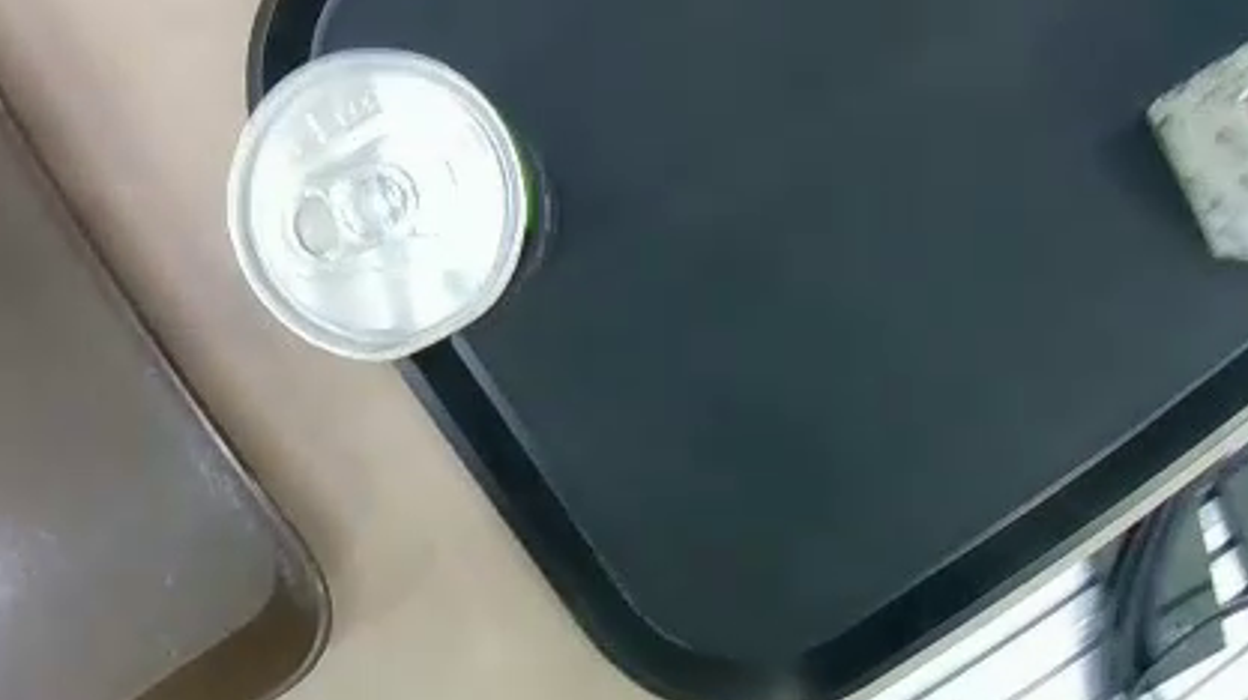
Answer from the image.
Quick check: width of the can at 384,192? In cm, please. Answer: 5.2 cm
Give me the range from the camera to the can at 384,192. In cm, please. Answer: 17.8 cm
